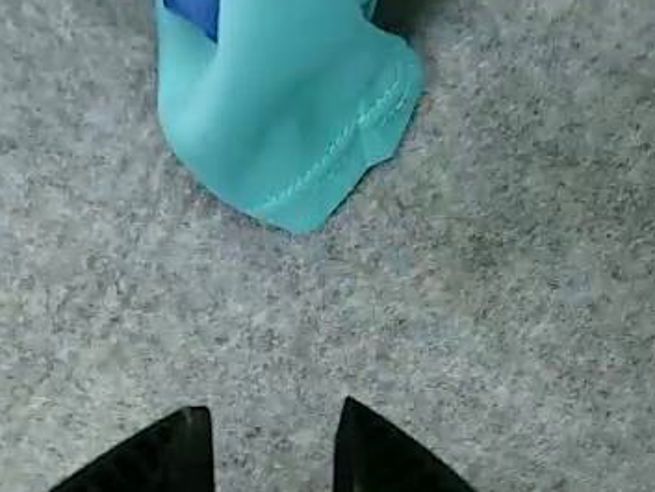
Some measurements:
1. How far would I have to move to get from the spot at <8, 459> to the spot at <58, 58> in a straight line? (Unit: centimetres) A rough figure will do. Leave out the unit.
11
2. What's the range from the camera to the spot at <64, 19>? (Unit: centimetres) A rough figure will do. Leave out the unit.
18
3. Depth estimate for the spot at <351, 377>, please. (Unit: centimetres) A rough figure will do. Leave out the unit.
22
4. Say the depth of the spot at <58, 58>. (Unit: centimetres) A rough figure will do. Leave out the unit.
19
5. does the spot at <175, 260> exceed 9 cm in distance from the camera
yep
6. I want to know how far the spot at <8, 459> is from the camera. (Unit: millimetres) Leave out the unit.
220
